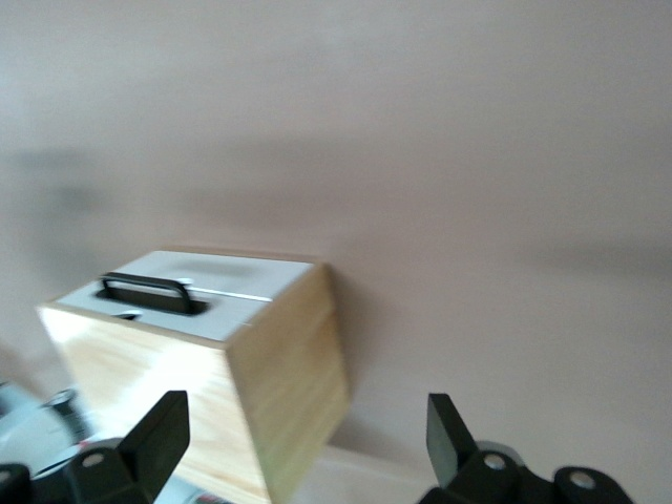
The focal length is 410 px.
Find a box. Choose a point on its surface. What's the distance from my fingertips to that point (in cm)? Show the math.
Where the fingertips would meet: at (311, 401), depth ≈ 16.4 cm
Box: at (264, 399), depth ≈ 45.5 cm
Ahead = object depth - fingertip depth = 45.5 - 16.4 = 29.1 cm
Right of the fingertips ≈ -7.3 cm
Down from the fingertips ≈ 10.4 cm
Distance = √(ahead² + right² + down²) = √(29.1² + (-7.3)² + 10.4²) = 31.8 cm
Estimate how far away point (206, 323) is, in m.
0.444
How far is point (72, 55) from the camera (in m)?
0.618
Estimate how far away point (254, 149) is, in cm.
53.0
